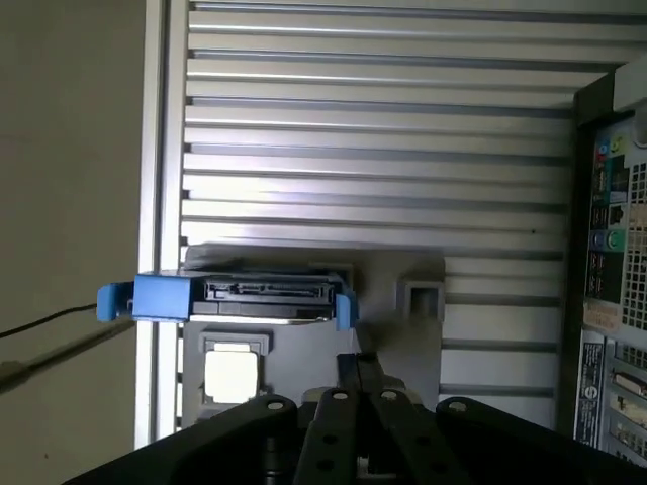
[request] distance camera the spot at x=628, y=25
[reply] Somewhere near 333 millimeters.
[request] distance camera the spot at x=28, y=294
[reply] Somewhere near 1149 millimeters.
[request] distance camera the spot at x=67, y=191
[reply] Somewhere near 1147 millimeters.
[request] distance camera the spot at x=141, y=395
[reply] Somewhere near 342 millimeters.
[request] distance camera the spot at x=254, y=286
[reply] Somewhere near 189 millimeters.
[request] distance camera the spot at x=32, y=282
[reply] Somewhere near 1149 millimeters.
